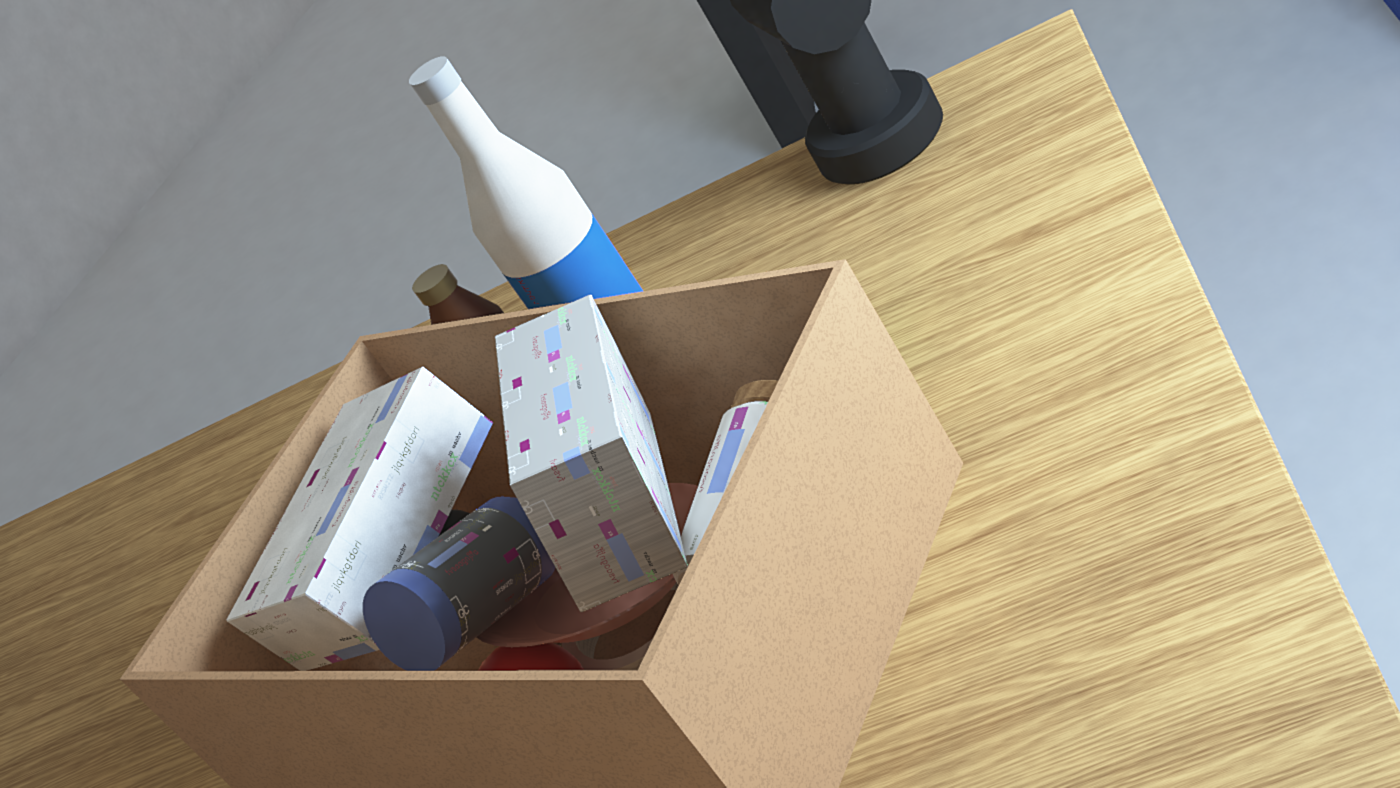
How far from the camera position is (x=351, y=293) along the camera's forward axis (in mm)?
3671

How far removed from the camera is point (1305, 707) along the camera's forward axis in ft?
2.877

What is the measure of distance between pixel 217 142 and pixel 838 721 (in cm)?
408.9

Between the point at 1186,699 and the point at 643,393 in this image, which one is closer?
the point at 1186,699

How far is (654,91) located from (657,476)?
2.704 m

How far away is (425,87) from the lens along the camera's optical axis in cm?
120.1

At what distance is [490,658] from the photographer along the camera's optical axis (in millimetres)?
1097

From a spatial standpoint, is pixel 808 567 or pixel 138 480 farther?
pixel 138 480

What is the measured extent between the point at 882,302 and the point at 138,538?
0.716 metres

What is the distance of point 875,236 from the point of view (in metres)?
1.373

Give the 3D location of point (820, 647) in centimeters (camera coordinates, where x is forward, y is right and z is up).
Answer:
(98.4, 6.5, -13.7)

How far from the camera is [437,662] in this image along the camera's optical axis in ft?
3.450

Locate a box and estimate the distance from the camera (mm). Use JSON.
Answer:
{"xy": [359, 517], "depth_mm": 1098}

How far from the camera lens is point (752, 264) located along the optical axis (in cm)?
143.1

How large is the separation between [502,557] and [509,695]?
0.173 metres

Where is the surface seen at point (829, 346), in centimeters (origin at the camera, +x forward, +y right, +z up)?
(101.9, 7.2, 2.6)

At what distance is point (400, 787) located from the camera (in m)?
1.055

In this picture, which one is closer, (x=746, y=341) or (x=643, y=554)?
(x=643, y=554)
